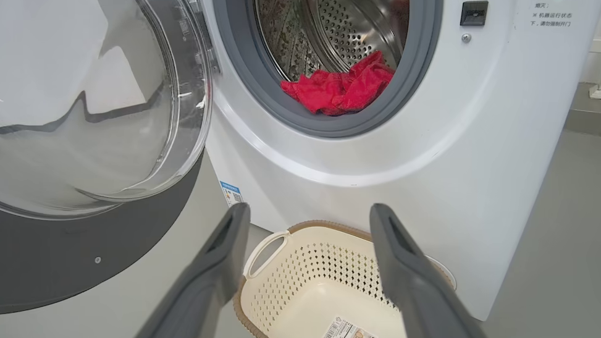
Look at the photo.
[request] Which is closer to the camera if you compare the spot at pixel [226, 173] and the spot at pixel [445, 71]?
A. the spot at pixel [445, 71] B. the spot at pixel [226, 173]
[reply] A.
[request] What is the distance between the camera and the spot at pixel [491, 299]?
A. 940 mm B. 445 mm
[reply] B.
[request] Guess how far the spot at pixel [224, 202] is from the lens.
A. 470 mm B. 893 mm
[reply] B.
[request] Tell me how far into the scene the spot at pixel [517, 14] sits, measured from the camera.
A. 888 mm B. 264 mm C. 484 mm D. 144 mm
[reply] B.
[request] Depth check: which is nearer the camera, the spot at pixel [580, 41] or the spot at pixel [600, 211]?
A. the spot at pixel [580, 41] B. the spot at pixel [600, 211]
[reply] A.
[request] How far would I have to move to get from the spot at pixel [445, 71] to the spot at pixel [600, 211] in a straight line?
A. 2627 mm B. 651 mm C. 5279 mm D. 1308 mm
[reply] B.
[request] In the actual world, the spot at pixel [226, 173] is how far from the spot at pixel [491, 299]?
A. 1685 mm B. 557 mm C. 969 mm
[reply] B.
[request] What is the true 3D distance from the spot at pixel [580, 41] to the spot at pixel [224, 202]?
A. 181 mm B. 817 mm C. 384 mm
[reply] B.
